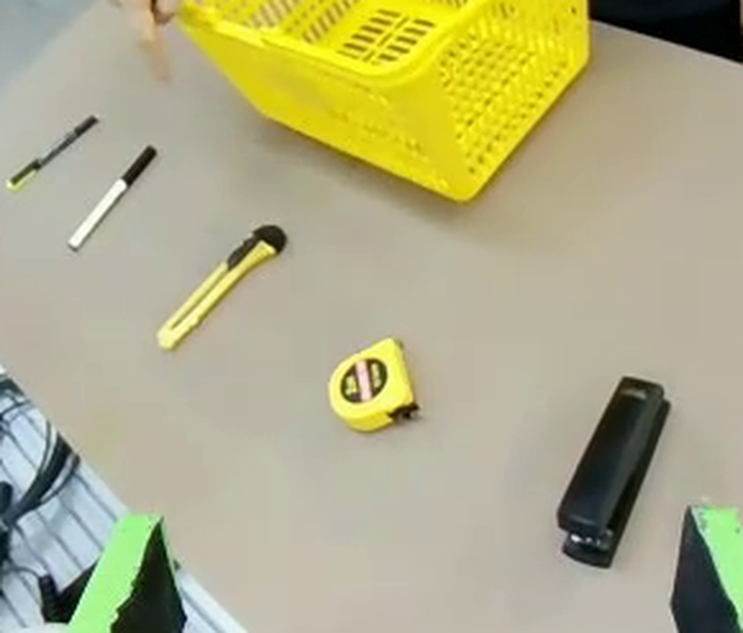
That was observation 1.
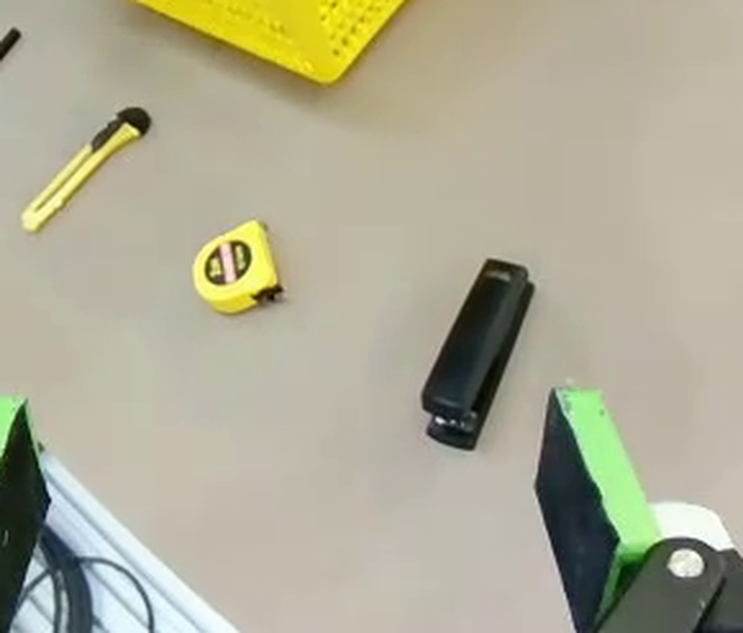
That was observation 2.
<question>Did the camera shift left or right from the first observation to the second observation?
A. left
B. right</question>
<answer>B</answer>
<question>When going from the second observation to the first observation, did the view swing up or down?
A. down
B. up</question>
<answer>B</answer>
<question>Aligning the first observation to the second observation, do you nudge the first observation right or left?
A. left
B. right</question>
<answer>A</answer>
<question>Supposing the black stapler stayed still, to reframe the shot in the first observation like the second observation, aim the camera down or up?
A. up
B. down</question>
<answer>B</answer>
